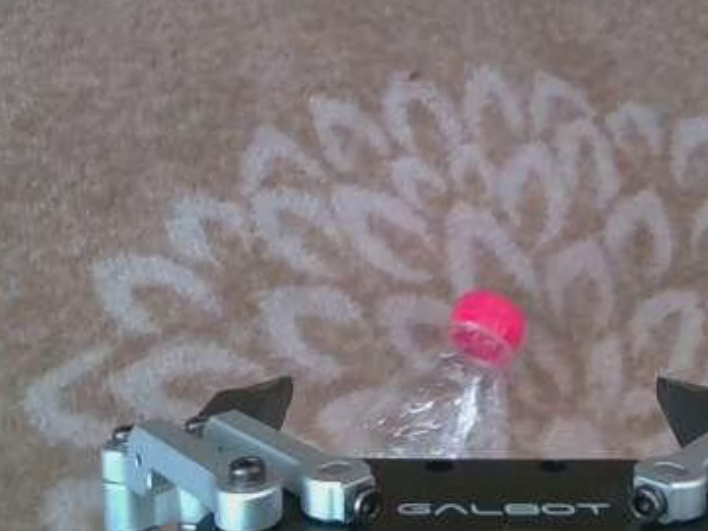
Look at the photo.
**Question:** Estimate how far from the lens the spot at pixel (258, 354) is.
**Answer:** around 0.343 metres

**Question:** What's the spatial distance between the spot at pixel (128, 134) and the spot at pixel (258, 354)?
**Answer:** around 0.132 metres

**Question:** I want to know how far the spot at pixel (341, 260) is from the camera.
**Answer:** around 0.368 metres

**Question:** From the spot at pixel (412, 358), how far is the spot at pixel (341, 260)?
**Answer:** around 0.058 metres

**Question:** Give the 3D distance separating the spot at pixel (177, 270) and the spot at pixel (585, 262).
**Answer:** around 0.197 metres

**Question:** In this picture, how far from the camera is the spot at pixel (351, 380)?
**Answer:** around 0.342 metres

